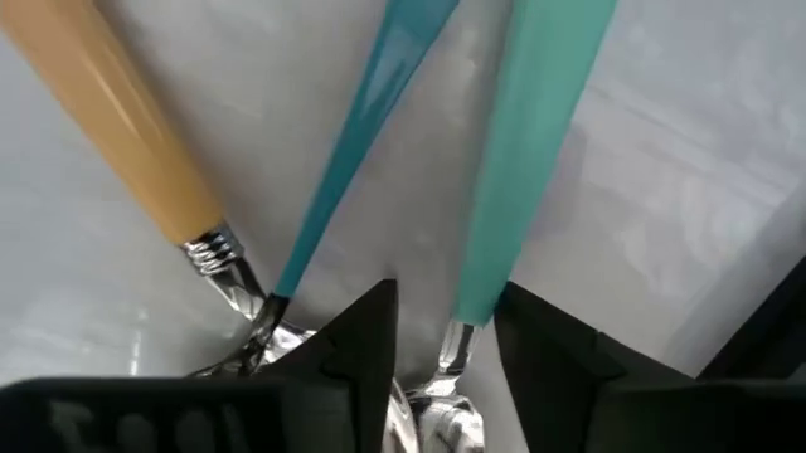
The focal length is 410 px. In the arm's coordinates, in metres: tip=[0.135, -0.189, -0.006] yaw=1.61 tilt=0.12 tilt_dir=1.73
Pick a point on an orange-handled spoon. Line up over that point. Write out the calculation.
Orange-handled spoon: pixel (120, 113)
Going straight down, the gripper lands at: (444, 298)
Gap right in the image ≈ -0.065 m
Gap up in the image ≈ 0.049 m
Image right, in the arm's axes = (cos(yaw), sin(yaw)) = (cos(1.61), sin(1.61)) = (-0.039, 0.999)
Image up, in the arm's axes = (-sin(yaw), cos(yaw)) = (-0.999, -0.039)
Move = gap right × image right + gap up × image up = -0.065 × (-0.039, 0.999) + 0.049 × (-0.999, -0.039) = (-0.046, -0.067) m
Goal = tip + move = (0.135, -0.189) + (-0.046, -0.067) = (0.089, -0.256) m
Length of the move = √((-0.046)² + (-0.067)²) = 0.081 m
Already lined up (within 0.02 m)? 0.081 ≥ 0.02, so no
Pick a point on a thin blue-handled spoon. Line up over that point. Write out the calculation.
Thin blue-handled spoon: pixel (359, 139)
Going straight down, the gripper lands at: (444, 298)
Gap right in the image ≈ -0.021 m
Gap up in the image ≈ 0.043 m
Image right, in the arm's axes = (cos(yaw), sin(yaw)) = (cos(1.61), sin(1.61)) = (-0.039, 0.999)
Image up, in the arm's axes = (-sin(yaw), cos(yaw)) = (-0.999, -0.039)
Move = gap right × image right + gap up × image up = -0.021 × (-0.039, 0.999) + 0.043 × (-0.999, -0.039) = (-0.042, -0.023) m
Goal = tip + move = (0.135, -0.189) + (-0.042, -0.023) = (0.093, -0.212) m
Length of the move = √((-0.042)² + (-0.023)²) = 0.048 m
Already lined up (within 0.02 m)? 0.048 ≥ 0.02, so no
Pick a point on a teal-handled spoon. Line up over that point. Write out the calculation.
Teal-handled spoon: pixel (529, 139)
Going straight down, the gripper lands at: (444, 298)
Gap right in the image ≈ 0.012 m
Gap up in the image ≈ 0.044 m
Image right, in the arm's axes = (cos(yaw), sin(yaw)) = (cos(1.61), sin(1.61)) = (-0.039, 0.999)
Image up, in the arm's axes = (-sin(yaw), cos(yaw)) = (-0.999, -0.039)
Move = gap right × image right + gap up × image up = 0.012 × (-0.039, 0.999) + 0.044 × (-0.999, -0.039) = (-0.044, 0.010) m
Goal = tip + move = (0.135, -0.189) + (-0.044, 0.010) = (0.091, -0.179) m
Length of the move = √((-0.044)² + 0.010²) = 0.045 m
Already lined up (within 0.02 m)? 0.045 ≥ 0.02, so no
